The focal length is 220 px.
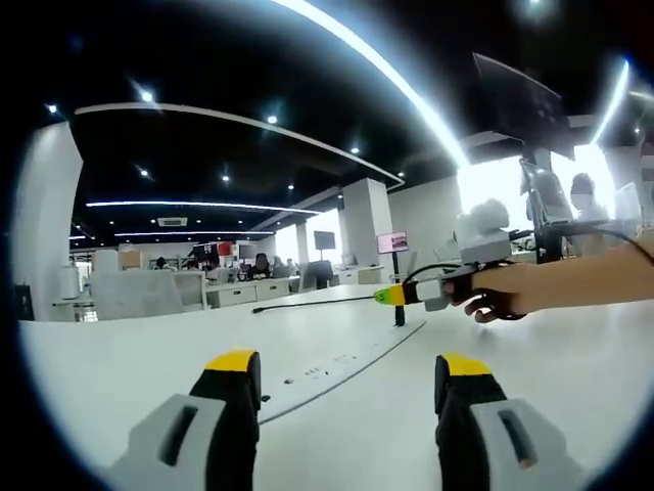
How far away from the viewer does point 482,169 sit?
3674 millimetres

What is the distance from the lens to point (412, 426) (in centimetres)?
10.3

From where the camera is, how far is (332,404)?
0.14m

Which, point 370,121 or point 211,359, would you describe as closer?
point 211,359

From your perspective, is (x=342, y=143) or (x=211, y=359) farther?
(x=342, y=143)

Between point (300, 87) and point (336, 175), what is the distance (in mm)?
2564

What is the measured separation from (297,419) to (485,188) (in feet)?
16.20

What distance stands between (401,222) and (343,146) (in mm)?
2761

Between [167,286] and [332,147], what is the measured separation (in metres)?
3.03

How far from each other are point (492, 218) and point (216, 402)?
28.7 centimetres

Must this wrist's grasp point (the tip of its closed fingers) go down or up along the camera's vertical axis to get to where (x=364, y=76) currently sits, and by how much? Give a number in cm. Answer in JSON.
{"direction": "up", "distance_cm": 205.0}

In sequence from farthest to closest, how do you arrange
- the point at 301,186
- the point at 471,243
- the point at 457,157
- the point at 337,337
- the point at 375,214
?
1. the point at 301,186
2. the point at 375,214
3. the point at 457,157
4. the point at 337,337
5. the point at 471,243

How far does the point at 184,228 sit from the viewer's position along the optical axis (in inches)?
200.89

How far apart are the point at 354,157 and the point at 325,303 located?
3327mm

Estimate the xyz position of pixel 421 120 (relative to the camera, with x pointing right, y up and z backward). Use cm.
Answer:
(120.8, 199.9, -269.9)

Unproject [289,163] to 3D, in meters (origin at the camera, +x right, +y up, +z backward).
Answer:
(-0.980, 1.632, -3.693)

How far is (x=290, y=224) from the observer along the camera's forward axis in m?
6.45

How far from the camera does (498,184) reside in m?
3.45

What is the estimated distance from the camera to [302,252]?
6.42 m

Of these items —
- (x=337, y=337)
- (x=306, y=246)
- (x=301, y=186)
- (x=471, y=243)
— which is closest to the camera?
(x=471, y=243)

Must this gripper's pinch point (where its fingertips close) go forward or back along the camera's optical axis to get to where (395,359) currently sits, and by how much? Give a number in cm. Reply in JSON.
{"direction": "forward", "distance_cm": 8.8}

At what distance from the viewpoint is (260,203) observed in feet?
17.40

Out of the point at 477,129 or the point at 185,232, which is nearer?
the point at 477,129

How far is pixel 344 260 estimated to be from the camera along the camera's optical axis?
12.728ft

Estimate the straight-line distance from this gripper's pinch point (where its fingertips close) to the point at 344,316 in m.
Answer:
0.32

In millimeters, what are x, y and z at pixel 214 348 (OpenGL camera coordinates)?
(-200, -151, -267)

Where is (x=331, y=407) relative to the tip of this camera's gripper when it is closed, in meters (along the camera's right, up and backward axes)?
(-0.006, -0.073, -0.014)
